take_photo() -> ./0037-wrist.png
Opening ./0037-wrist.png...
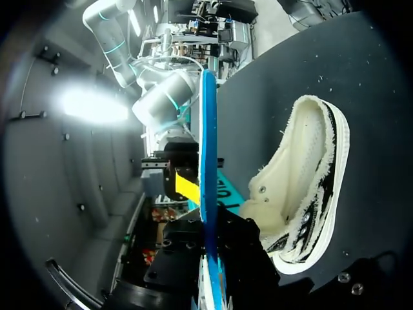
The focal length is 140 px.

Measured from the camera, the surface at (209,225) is 3.3 inches away.
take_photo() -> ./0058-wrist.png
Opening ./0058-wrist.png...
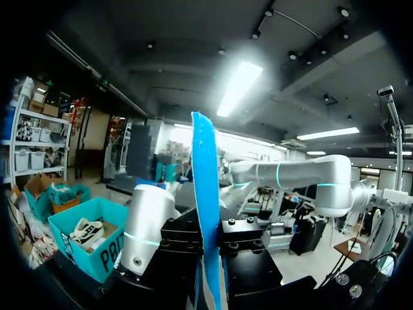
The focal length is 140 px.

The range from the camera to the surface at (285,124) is 143.2 inches.
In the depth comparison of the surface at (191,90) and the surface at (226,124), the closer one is the surface at (191,90).
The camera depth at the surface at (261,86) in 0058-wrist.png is 87.5 inches.
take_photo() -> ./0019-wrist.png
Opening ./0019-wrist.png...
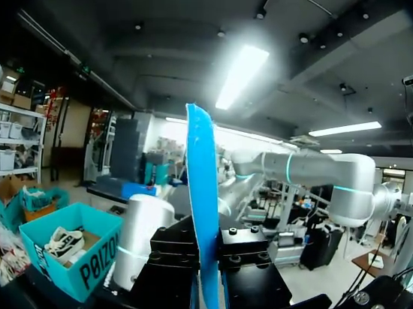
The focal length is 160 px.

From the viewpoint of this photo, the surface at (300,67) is 65.6 inches away.
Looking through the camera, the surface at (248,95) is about 122.2 inches away.
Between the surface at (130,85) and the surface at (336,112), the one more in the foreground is the surface at (336,112).
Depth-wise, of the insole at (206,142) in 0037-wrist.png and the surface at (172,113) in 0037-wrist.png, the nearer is the insole at (206,142) in 0037-wrist.png.
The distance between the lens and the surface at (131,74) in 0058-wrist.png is 101.5 inches.
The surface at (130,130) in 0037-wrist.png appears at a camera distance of 173.3 inches.
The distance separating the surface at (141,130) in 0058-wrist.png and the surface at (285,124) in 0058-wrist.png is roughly 151.3 inches.
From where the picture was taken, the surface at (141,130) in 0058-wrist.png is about 62.2 inches away.
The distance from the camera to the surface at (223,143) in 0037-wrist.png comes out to 22.9 inches.
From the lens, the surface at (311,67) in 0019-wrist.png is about 56.4 inches away.
